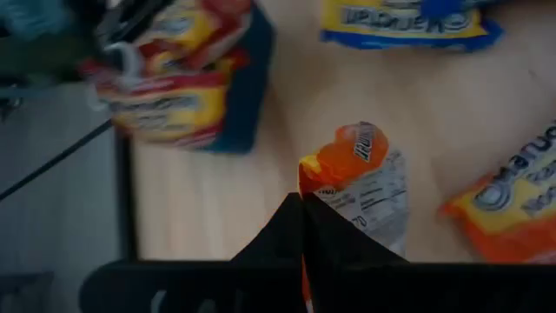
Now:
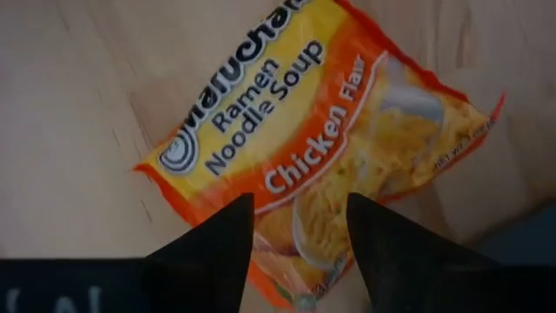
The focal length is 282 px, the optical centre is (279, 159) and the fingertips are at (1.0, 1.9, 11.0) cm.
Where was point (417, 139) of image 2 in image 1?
out of view
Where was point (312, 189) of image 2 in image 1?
out of view
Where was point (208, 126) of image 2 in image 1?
[522, 181]
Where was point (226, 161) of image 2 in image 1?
[541, 206]
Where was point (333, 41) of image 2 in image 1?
out of view
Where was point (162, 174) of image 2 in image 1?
[472, 212]
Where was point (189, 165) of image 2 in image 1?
[503, 207]
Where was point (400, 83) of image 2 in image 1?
out of view
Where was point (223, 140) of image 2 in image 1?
[538, 191]
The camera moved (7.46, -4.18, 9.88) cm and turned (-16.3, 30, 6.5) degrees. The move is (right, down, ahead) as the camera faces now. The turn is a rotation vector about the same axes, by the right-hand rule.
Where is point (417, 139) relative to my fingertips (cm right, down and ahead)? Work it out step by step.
In image 1: out of view, so can't triangulate
Estimated depth ≈ 12.2 cm
Right of the camera = (x − centre x) × depth / focal length = (417 − 279) × 12.2 / 282 = 6.0 cm
Down from the camera = (y − centre y) × depth / focal length = (139 − 159) × 12.2 / 282 = -0.9 cm
From the fingertips = (right, down, depth) − fingertips = (6.0, -0.9, 12.2) − (1.0, 1.9, 11.0) = (5.0, -2.8, 1.2) cm
If I closed now, would that point be between the fingertips? no
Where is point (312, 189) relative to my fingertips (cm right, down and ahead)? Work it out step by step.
In image 1: out of view, so can't triangulate
Estimated depth ≈ 12.0 cm
Right of the camera = (x − centre x) × depth / focal length = (312 − 279) × 12.0 / 282 = 1.4 cm
Down from the camera = (y − centre y) × depth / focal length = (189 − 159) × 12.0 / 282 = 1.3 cm
From the fingertips = (right, down, depth) − fingertips = (1.4, 1.3, 12.0) − (1.0, 1.9, 11.0) = (0.4, -0.6, 1.0) cm
If I closed now, would that point be between the fingertips? maybe
